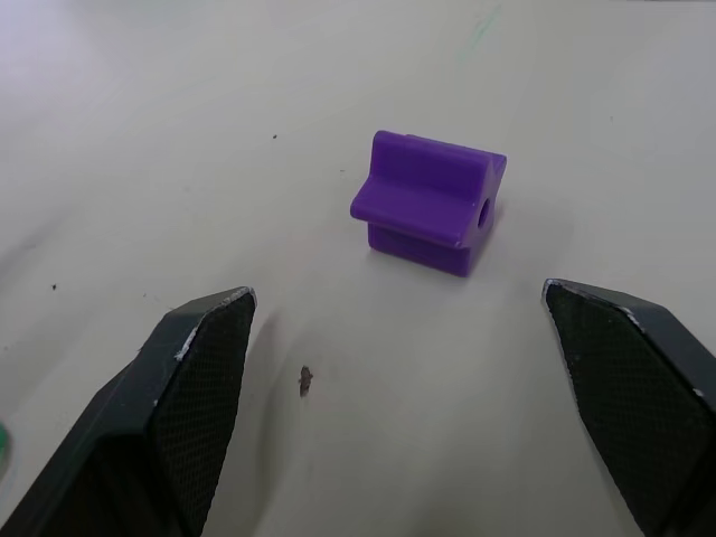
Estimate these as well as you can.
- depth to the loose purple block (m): 0.10
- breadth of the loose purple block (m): 0.03
